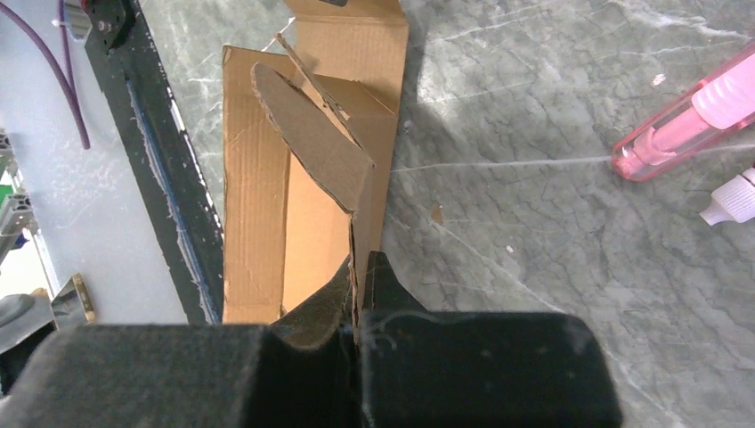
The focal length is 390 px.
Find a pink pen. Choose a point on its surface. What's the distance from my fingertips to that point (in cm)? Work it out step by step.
Where the fingertips would meet: pixel (369, 260), depth ≈ 14.9 cm
Pink pen: pixel (711, 111), depth ≈ 15.5 cm
Ahead = object depth - fingertip depth = 15.5 - 14.9 = 0.6 cm
Right of the fingertips ≈ 13.8 cm
Down from the fingertips ≈ -5.9 cm
Total distance = √(ahead² + right² + down²) = √(0.6² + 13.8² + (-5.9)²) = 15.0 cm
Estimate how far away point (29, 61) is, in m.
0.577
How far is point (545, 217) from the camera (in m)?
0.209
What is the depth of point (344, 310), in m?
0.087
